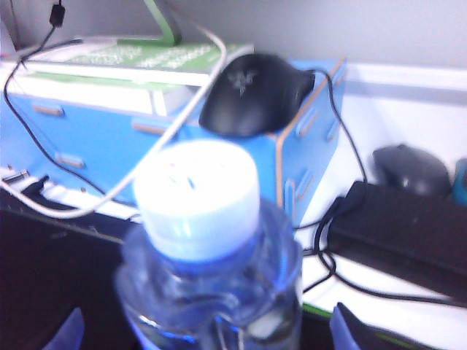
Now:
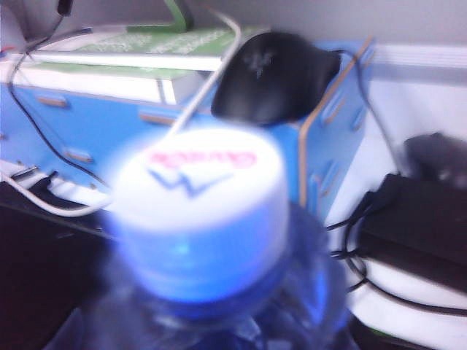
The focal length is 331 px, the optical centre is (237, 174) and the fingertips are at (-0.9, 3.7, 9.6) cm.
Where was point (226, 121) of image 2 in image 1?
[213, 133]
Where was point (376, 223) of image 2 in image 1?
[343, 223]
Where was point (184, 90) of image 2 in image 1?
[174, 103]
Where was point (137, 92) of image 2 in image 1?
[130, 104]
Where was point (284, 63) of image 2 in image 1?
[264, 82]
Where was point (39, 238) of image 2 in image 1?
[35, 238]
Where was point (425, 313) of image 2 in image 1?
[383, 301]
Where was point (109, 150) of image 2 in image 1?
[100, 156]
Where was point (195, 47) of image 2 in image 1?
[183, 61]
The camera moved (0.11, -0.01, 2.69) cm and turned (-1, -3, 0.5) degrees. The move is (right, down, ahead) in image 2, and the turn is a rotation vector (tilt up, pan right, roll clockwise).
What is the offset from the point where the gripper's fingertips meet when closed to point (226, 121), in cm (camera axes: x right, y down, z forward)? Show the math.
In image 1: (213, 133)
Lens distortion: small
Corrected for the turn = (213, 133) rotated by (1, 3, -0.5) degrees = (230, 127)
Parallax in y = 127 − 121 = 6 px, too small to triangulate
Depth by eye ≈ 21.3 cm
Right of the camera = (x − centre x) × depth ÷ focal length = (226 − 237) × 21.3 ÷ 331 = -0.7 cm
Down from the camera = (y − centre y) × depth ÷ focal length = (121 − 174) × 21.3 ÷ 331 = -3.4 cm
From the fingertips = (right, down, depth) − fingertips = (-0.7, -3.4, 21.3) − (-0.9, 3.7, 9.6) = (0.2, -7.1, 11.7) cm
Between the fingers? no
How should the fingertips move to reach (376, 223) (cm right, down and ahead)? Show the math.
In image 1: (343, 223)
Lens distortion: small
Corrected for the turn = (343, 223) rotated by (1, 3, -0.5) degrees = (363, 217)
Parallax in x = 363 − 376 = -13 px
Pixels from centre = 363 − 237 = 126 px
Depth = (focal length × move right − pixels from centre × move ahead) ÷ parallax = (331 × 0.11 − 126 × 2.69) ÷ (-13) = (36.41 − 338.94) ÷ (-13) = -302.53 ÷ (-13) = 23.3 cm
Right of the camera = (x − centre x) × depth ÷ focal length = (376 − 237) × 23.3 ÷ 331 = 9.8 cm
Down from the camera = (y − centre y) × depth ÷ focal length = (223 − 174) × 23.3 ÷ 331 = 3.4 cm
From the fingertips = (right, down, depth) − fingertips = (9.8, 3.4, 23.3) − (-0.9, 3.7, 9.6) = (10.7, -0.3, 13.7) cm
Between the fingers? no
